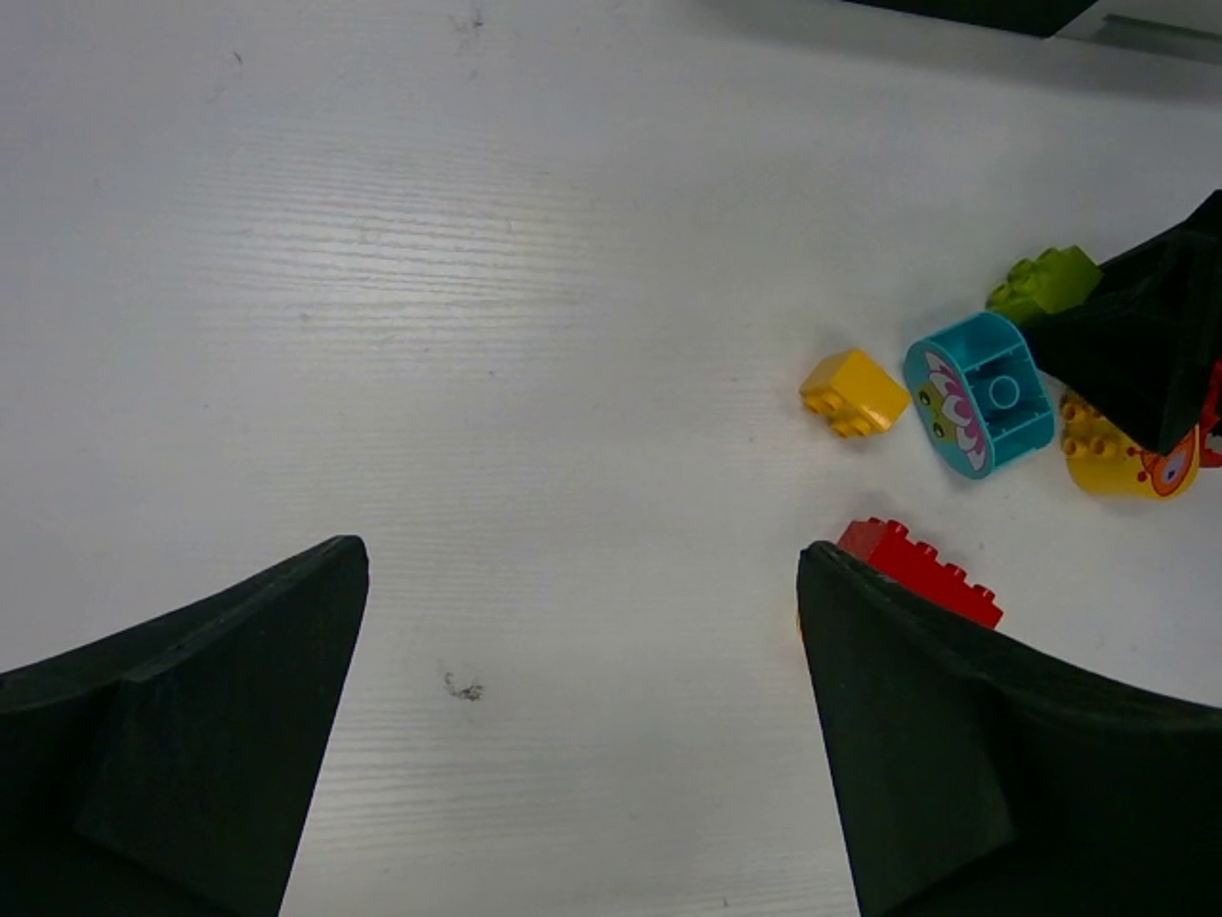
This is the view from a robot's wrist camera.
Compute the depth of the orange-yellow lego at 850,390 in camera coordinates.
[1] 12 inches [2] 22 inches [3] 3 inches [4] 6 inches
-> 1
